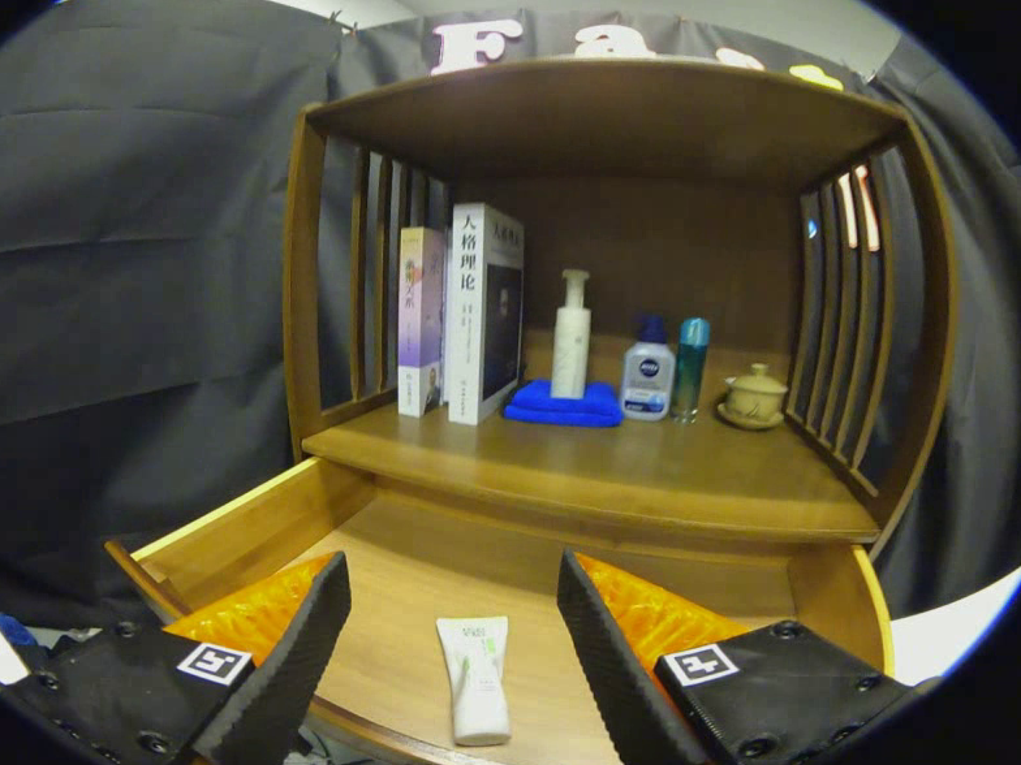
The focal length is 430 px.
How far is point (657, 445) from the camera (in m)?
0.396
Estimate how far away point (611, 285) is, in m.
0.563
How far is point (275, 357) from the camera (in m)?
0.887
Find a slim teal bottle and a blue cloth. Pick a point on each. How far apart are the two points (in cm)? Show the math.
Slim teal bottle: pixel (694, 331), depth ≈ 44.2 cm
Blue cloth: pixel (538, 409), depth ≈ 46.9 cm
Offset in the image plane ≈ 21.3 cm
Depth offset = 46.9 − 44.2 = 2.7 cm
Straight-line distance = √(offset in the image plane² + depth offset²) = √(21.3² + 2.7²) = 21.5 cm
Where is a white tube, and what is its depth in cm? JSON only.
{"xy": [474, 636], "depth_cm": 27.6}
